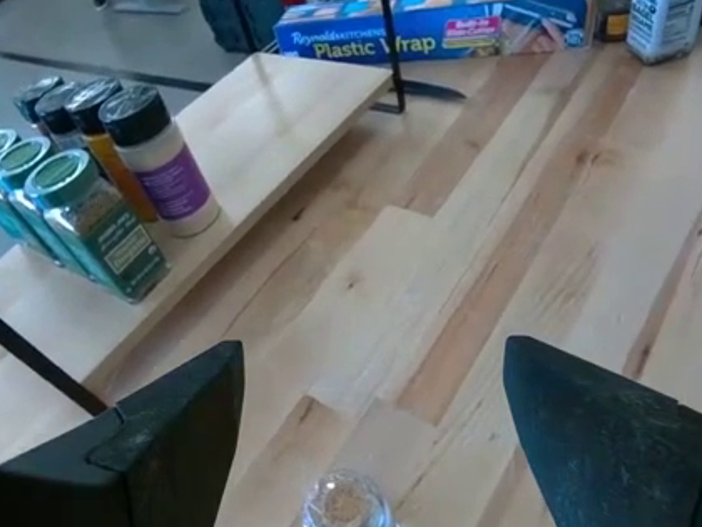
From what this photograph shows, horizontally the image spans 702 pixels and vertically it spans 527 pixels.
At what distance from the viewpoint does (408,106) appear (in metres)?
0.562

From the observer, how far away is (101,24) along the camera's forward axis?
353.2 cm

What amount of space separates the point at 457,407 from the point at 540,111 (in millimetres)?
307

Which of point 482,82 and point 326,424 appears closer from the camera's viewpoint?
point 326,424

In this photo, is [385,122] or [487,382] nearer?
[487,382]

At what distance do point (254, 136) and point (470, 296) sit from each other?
0.256 m

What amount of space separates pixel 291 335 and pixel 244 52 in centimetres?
257.6

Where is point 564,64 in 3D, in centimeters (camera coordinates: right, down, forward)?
(21.0, -19.7, 54.9)

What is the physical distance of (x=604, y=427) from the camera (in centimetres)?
7.6

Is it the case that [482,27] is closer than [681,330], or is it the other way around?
[681,330]

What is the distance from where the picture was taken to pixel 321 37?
633 mm

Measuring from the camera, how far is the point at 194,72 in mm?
2658

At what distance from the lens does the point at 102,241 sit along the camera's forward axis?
34.6 cm

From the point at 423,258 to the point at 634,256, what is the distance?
14.3 cm

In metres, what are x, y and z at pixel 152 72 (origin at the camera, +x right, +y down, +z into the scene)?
(-1.042, -1.000, 2.781)

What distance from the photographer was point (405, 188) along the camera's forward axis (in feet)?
1.567

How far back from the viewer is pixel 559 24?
1.796 ft
